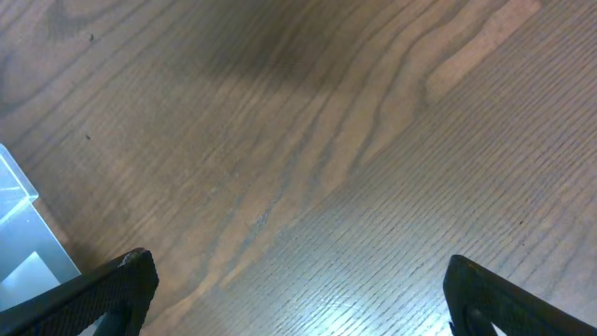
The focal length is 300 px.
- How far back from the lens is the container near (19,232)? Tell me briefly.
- From the lens, the container near (19,232) is about 0.277m away.
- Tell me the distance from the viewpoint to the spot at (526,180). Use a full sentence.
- The z-distance from the camera to the spot at (526,180) is 0.218m.
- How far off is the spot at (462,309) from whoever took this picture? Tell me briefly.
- Measured from the camera, the spot at (462,309) is 0.085m away.
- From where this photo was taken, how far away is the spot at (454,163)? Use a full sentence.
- The distance between the camera and the spot at (454,163) comes out to 0.225m.
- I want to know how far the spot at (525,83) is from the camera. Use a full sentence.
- The camera sees the spot at (525,83) at a depth of 0.217m.
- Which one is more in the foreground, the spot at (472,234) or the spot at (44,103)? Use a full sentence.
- Comparing how far the spot at (472,234) and the spot at (44,103) are from the camera, the nearer is the spot at (472,234).
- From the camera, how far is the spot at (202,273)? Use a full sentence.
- Relative to the camera, the spot at (202,273) sits at a depth of 0.254m.
